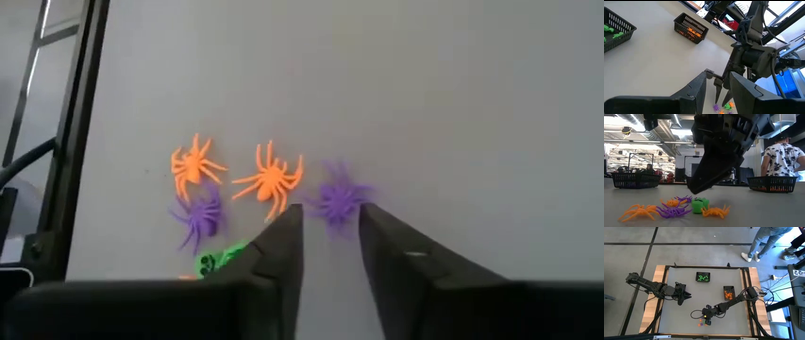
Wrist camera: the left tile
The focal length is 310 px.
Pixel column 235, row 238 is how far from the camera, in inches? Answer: Around 5.5 inches.
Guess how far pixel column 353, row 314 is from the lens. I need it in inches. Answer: Pixel column 353, row 314 sits about 4.6 inches away.
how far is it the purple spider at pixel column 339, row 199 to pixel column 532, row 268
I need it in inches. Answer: I get 2.8 inches.
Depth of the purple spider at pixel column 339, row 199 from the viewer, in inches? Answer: 5.1 inches from the camera.
